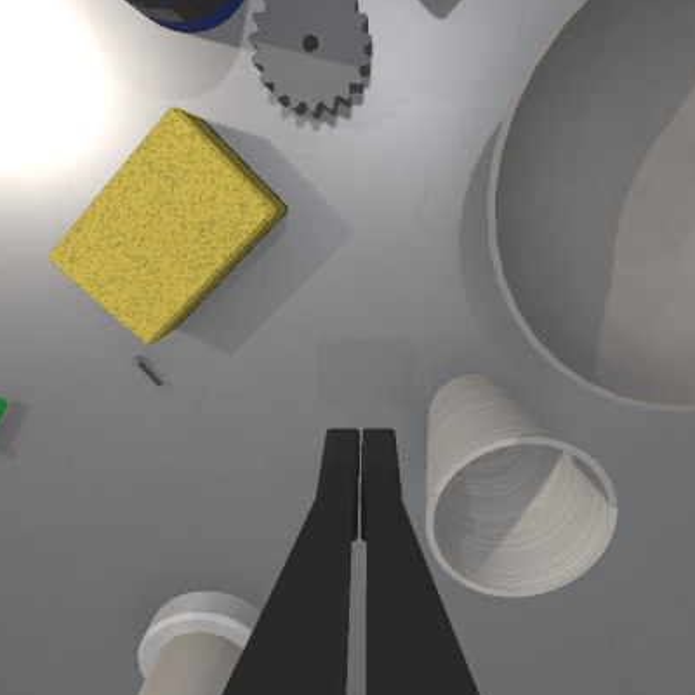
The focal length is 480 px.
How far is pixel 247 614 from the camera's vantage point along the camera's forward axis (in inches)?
12.76

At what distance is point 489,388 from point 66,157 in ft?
0.81

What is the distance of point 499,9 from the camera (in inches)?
8.54

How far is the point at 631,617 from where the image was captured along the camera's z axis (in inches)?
12.59

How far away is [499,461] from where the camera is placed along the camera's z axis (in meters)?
0.27

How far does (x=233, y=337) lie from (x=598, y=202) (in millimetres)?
207

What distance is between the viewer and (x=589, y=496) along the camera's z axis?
0.20 meters

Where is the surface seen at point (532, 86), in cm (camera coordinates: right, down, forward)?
(7.4, -10.4, 18.6)

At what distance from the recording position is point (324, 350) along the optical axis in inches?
10.73

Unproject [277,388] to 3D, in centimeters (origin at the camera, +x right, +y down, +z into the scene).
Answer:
(-4.1, 2.4, 28.1)

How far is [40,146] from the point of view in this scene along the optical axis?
248 millimetres

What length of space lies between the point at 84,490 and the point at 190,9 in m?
0.28

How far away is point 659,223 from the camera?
9.34 inches

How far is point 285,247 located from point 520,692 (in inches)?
14.02
